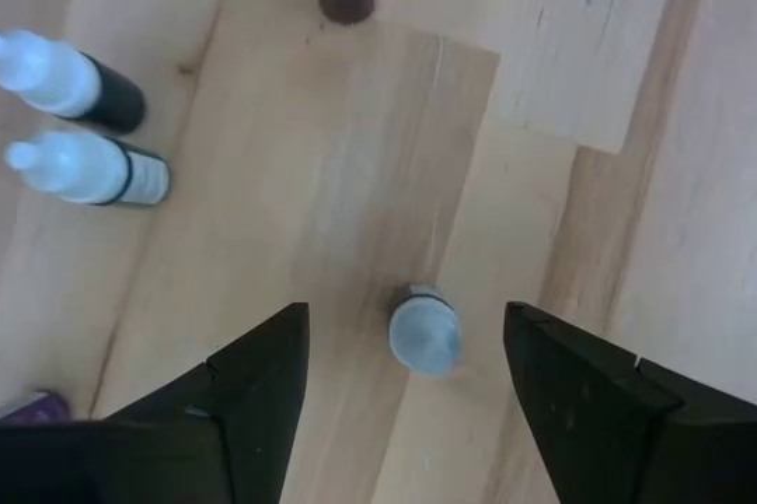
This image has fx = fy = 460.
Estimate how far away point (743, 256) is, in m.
0.139
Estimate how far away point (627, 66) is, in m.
0.138
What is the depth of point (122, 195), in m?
0.120
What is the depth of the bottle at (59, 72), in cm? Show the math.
True size ≈ 1.8 cm
Opposite edges: (46, 112), (70, 43)
Apparent size = √((70 - 46)² + (112 - 43)²) = 73 px
Depth = focal length · true size / apparent size = 460 · 1.8 / 73 = 11.3 cm
